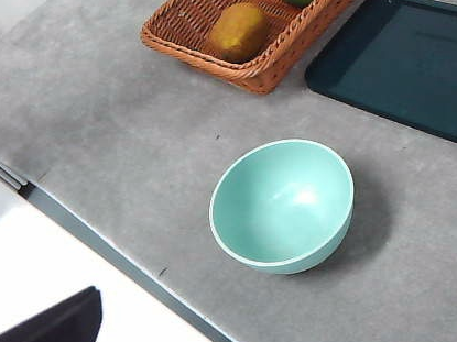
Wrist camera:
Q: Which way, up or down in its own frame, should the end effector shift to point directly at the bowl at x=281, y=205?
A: Down.
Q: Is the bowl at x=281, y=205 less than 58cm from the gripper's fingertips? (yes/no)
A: Yes.
